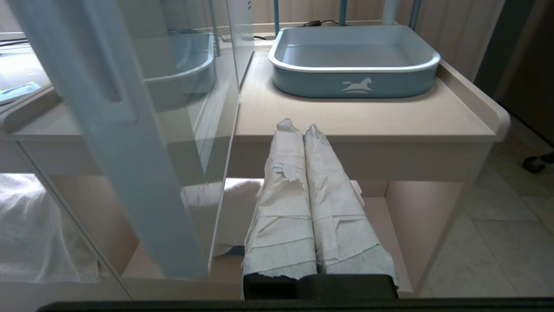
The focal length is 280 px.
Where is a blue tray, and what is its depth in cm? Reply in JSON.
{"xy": [354, 60], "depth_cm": 72.6}
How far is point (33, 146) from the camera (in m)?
0.530
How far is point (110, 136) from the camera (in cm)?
15.6
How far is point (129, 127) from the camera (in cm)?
15.4
